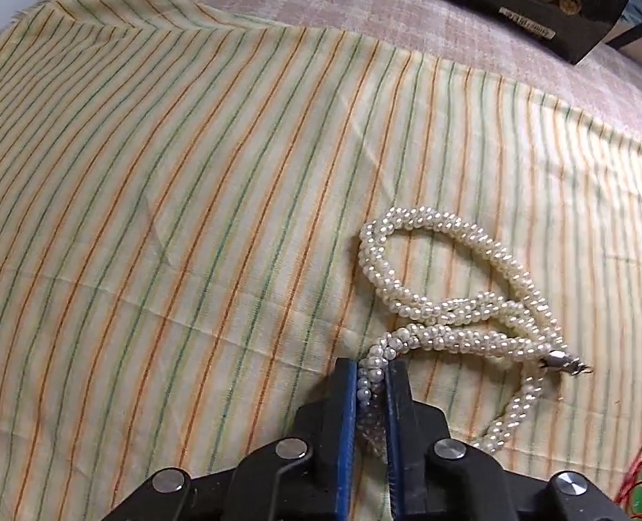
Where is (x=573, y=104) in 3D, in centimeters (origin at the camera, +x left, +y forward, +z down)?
(-16.1, 20.5, -10.5)

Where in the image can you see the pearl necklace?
[455,310]

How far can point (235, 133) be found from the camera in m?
0.152

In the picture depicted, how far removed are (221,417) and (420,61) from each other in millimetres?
191

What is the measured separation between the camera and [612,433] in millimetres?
122

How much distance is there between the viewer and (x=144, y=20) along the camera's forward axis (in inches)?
6.95

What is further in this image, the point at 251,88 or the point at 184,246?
the point at 251,88

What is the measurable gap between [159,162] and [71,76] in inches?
3.40

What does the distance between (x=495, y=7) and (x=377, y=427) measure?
282 mm

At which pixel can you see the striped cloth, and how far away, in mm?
(140, 188), 137 mm

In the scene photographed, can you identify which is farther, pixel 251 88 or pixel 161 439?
pixel 251 88

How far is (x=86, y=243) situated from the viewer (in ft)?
0.413

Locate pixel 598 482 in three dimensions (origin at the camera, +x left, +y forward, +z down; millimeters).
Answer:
(-110, 113, 91)

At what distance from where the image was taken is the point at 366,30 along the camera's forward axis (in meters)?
0.199

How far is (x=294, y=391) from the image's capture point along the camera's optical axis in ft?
0.388

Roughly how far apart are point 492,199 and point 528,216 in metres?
0.020

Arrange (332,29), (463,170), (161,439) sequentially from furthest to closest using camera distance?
(332,29) → (463,170) → (161,439)

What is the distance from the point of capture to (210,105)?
0.156 meters

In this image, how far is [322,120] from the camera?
161mm
